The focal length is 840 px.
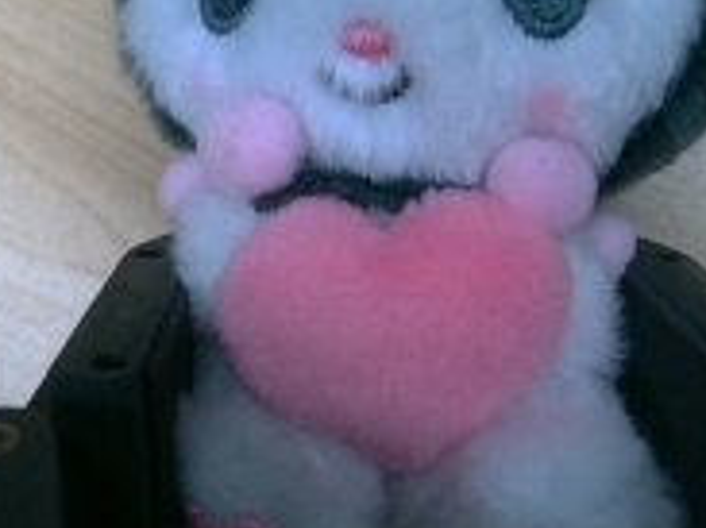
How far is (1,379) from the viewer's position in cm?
12.8

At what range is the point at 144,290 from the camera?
0.088 meters

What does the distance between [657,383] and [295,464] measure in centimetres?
3.7

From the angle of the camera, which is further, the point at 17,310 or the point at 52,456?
the point at 17,310

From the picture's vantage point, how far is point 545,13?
0.073 metres

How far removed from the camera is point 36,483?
2.51 inches

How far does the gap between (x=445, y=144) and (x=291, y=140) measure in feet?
0.046

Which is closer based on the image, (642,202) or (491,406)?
(491,406)

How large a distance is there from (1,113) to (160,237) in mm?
32

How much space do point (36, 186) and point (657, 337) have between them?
0.300 feet

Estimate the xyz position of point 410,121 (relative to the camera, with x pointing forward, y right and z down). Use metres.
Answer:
(0.077, 0.005, -0.013)

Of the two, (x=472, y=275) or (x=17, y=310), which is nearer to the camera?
(x=472, y=275)

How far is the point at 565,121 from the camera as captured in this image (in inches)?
2.98

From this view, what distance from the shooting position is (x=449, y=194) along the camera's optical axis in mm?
77

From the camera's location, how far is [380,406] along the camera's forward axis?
0.074m

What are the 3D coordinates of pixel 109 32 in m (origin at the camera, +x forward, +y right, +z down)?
(0.126, -0.037, -0.035)

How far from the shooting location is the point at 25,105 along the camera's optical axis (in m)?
0.127

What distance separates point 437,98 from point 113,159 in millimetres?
67

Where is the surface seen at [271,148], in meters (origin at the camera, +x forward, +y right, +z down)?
(0.077, -0.007, -0.011)

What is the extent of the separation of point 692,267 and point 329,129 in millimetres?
45

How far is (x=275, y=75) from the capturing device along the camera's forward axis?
0.078m
